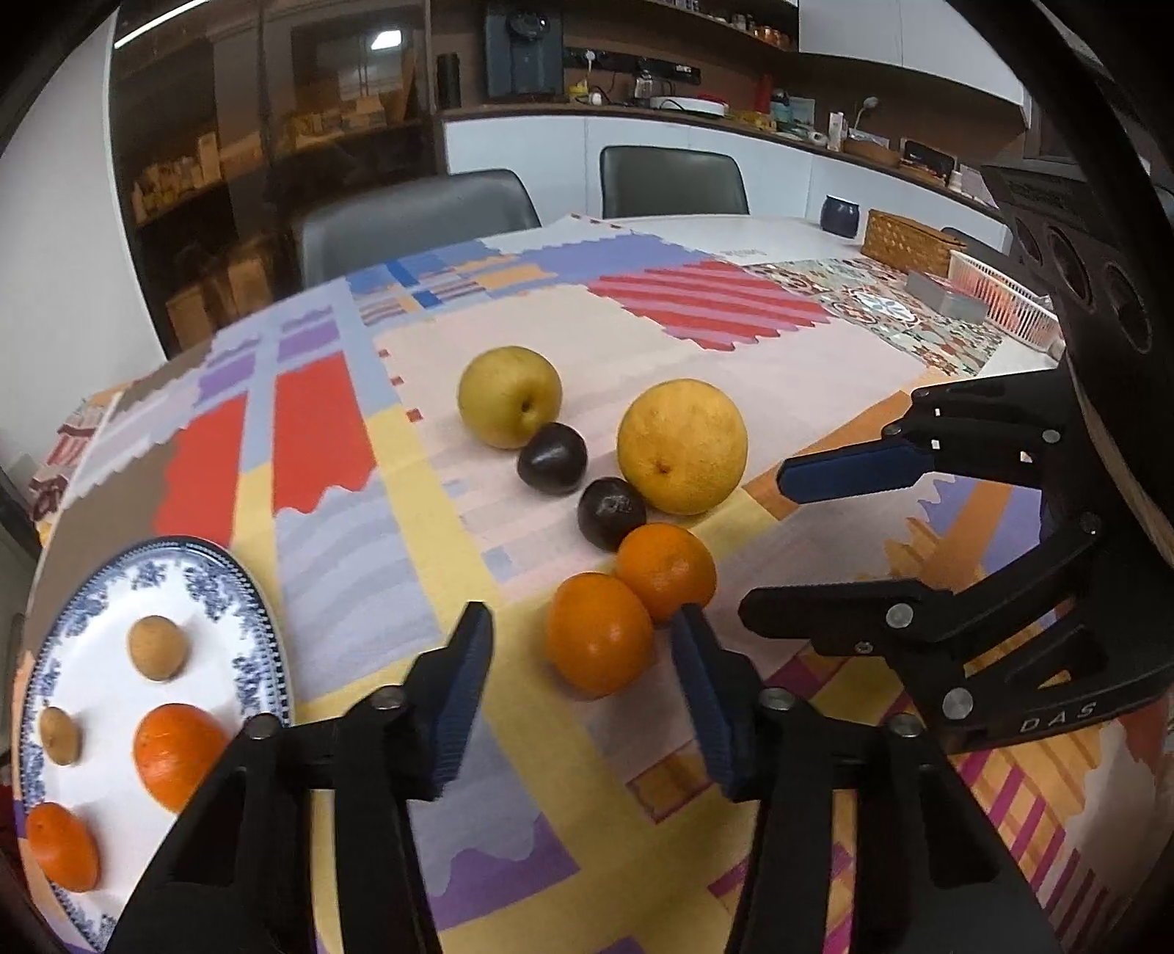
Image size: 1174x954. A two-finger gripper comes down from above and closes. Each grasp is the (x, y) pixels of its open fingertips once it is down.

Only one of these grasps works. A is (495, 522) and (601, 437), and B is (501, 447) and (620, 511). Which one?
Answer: A

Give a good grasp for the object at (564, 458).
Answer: [[503, 517], [595, 440]]

